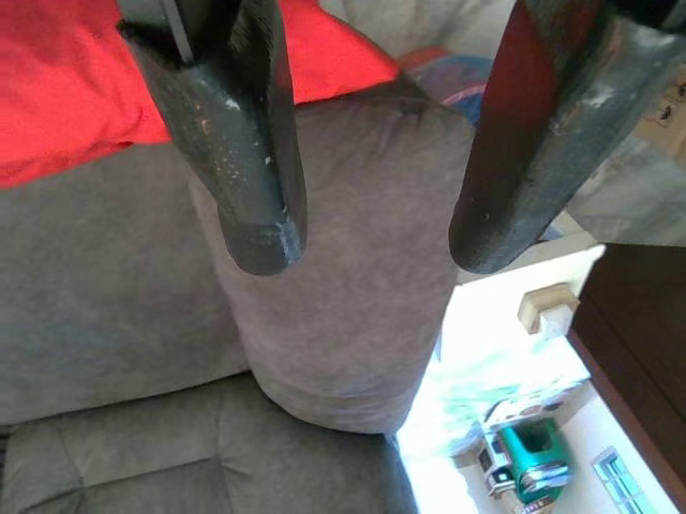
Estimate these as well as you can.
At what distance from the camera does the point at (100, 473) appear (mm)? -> Roughly 685 mm from the viewpoint.
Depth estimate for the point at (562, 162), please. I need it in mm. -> 60 mm or so.
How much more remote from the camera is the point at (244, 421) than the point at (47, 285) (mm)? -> The point at (244, 421) is farther by 227 mm.
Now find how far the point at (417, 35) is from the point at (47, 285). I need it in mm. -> I'd say 754 mm.
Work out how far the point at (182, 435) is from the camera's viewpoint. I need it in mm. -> It's 698 mm away.
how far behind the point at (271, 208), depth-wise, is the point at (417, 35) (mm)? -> Approximately 748 mm.
